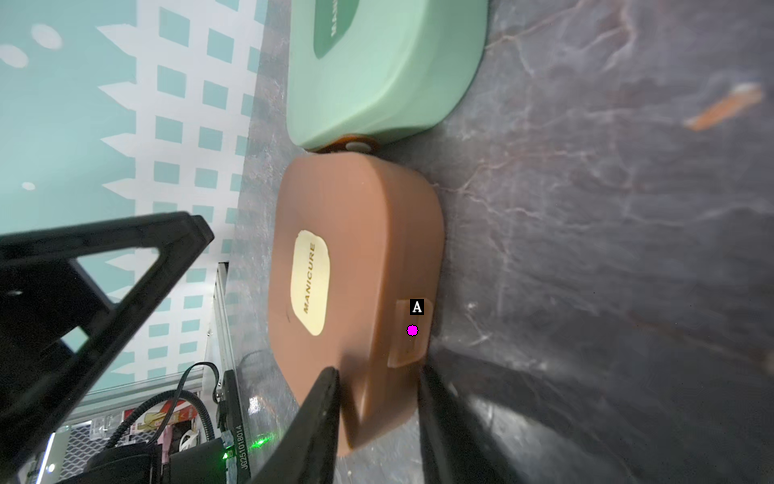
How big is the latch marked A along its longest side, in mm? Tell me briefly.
In real life, the latch marked A is about 22mm long.

